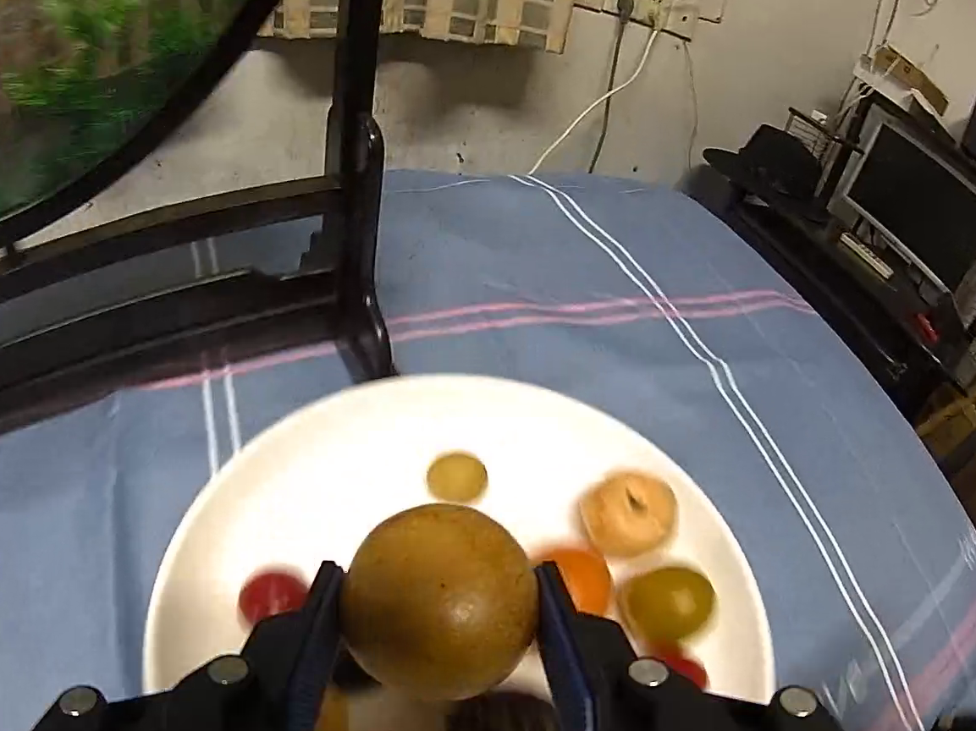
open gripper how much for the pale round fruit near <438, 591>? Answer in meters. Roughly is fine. About 0.04 meters across.
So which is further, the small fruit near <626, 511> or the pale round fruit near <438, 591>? That's the small fruit.
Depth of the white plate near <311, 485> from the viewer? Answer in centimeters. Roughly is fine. The camera is 23 centimeters from the white plate near <311, 485>.
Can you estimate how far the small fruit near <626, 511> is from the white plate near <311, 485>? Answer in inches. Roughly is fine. Somewhere around 6 inches.
